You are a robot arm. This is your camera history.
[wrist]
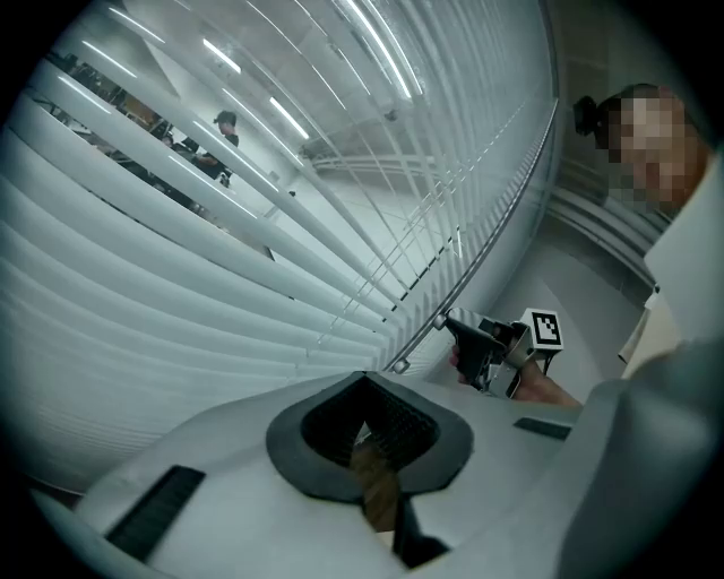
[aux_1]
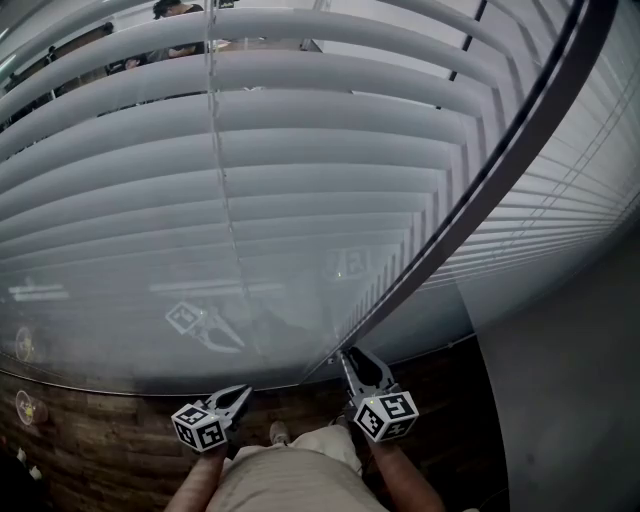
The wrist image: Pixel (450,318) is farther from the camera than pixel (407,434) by 20 centimeters.
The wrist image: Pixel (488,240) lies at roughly 28 centimeters from the camera.
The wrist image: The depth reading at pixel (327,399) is 7 centimeters.
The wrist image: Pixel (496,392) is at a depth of 19 centimeters.
